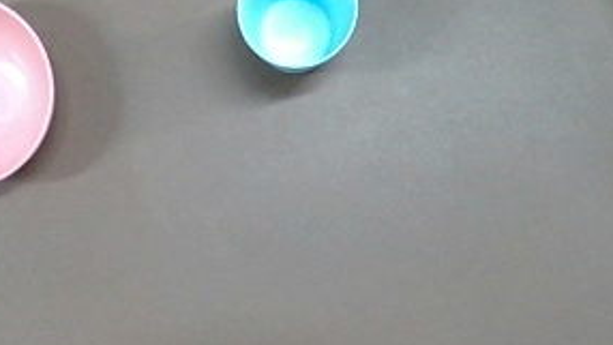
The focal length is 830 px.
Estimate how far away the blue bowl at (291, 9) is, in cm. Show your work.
Real span ≈ 8.0 cm
Endpoints: (238, 9), (356, 9)
Apparent span = 356 - 238 = 118 px
Depth = focal length × real span / apparent span = 830 × 8.0 / 118 = 56.3 cm
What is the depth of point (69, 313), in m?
0.63
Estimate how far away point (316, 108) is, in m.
0.61
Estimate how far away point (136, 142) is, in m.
0.62
